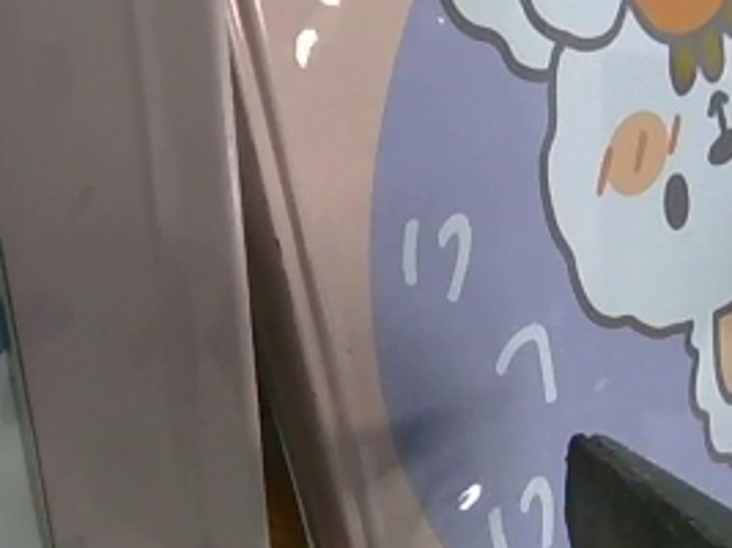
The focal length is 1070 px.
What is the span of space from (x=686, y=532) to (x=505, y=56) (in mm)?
71

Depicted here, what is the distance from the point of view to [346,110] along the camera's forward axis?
13.1 cm

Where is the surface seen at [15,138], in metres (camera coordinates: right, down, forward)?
(-0.051, -0.020, 0.152)

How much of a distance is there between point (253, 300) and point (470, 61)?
0.043 meters

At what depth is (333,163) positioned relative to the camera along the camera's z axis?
0.428ft

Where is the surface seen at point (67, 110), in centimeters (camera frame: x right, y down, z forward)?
(-4.0, -2.2, 14.0)

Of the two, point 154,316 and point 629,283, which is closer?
point 154,316

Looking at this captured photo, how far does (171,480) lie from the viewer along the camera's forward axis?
0.152 metres

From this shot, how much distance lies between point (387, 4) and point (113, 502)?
0.089m

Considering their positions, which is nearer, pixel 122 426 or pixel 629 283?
pixel 122 426

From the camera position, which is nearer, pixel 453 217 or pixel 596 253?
pixel 453 217

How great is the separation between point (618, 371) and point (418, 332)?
49mm

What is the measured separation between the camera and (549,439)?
17.1 centimetres

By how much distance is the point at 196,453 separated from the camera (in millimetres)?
144

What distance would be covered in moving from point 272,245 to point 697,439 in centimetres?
10.5

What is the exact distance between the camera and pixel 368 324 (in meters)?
0.139

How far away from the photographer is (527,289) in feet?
0.527

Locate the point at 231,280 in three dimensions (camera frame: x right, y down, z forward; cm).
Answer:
(-1.6, 0.1, 12.7)

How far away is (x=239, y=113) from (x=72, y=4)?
2.8 cm

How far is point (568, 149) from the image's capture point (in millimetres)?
161

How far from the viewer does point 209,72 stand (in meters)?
0.118
